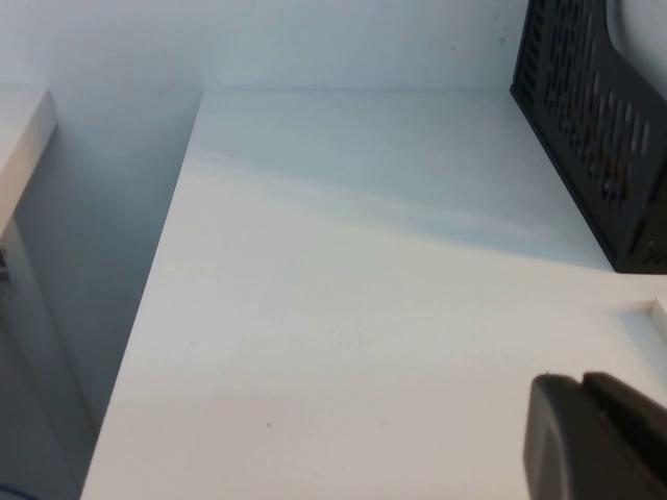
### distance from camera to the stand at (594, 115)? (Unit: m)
0.424 metres

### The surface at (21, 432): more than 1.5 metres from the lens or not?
no

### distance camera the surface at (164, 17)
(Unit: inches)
21.4 inches

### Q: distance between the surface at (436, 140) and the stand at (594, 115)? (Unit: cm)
13.2 centimetres

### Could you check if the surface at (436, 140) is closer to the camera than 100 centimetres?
yes

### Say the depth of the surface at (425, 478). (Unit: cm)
27.3 centimetres

